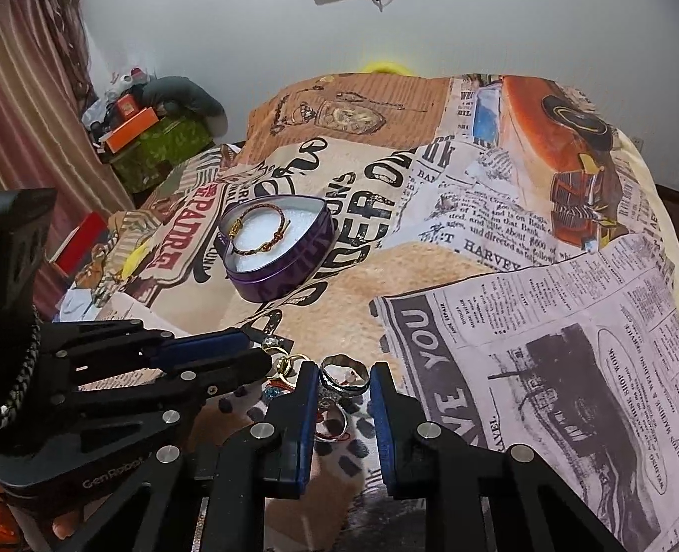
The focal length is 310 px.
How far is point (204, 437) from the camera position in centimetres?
13.1

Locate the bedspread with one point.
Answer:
[524,340]

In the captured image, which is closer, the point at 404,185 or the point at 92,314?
the point at 404,185

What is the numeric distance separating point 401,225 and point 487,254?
0.085 m

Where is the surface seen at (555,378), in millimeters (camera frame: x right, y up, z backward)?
(131, -60, -146)

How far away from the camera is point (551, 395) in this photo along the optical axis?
137mm

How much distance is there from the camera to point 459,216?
0.228 meters

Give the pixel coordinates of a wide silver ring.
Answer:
(344, 373)

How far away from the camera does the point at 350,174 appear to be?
0.990 ft

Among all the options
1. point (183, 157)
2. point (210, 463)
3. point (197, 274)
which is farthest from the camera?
point (183, 157)

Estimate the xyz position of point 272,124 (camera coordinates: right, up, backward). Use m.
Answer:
(-0.126, 0.289, -0.528)

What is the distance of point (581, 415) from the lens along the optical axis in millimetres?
123

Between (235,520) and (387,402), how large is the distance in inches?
2.31

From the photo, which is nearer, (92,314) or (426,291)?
(426,291)

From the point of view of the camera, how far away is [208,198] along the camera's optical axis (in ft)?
1.172

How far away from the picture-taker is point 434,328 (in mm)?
172

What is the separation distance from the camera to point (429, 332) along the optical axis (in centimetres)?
16.9

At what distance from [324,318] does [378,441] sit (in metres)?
0.102

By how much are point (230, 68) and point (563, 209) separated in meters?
1.610

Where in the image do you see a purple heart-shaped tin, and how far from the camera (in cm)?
(295,271), 23.9 cm
